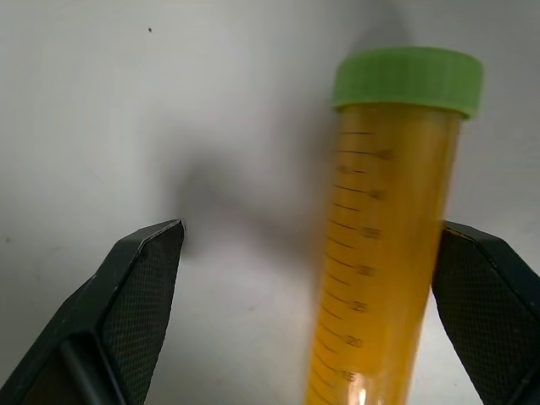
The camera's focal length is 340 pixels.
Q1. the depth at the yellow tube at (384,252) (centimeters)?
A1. 7.7

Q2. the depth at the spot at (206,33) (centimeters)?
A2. 9.7

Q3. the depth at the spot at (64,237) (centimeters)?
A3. 10.7

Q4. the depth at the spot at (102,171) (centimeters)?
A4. 10.3

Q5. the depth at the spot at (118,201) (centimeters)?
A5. 10.4

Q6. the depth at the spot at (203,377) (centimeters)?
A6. 11.3

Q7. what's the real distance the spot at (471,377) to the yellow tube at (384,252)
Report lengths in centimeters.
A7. 3.2

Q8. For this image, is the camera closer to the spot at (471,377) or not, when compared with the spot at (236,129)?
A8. yes

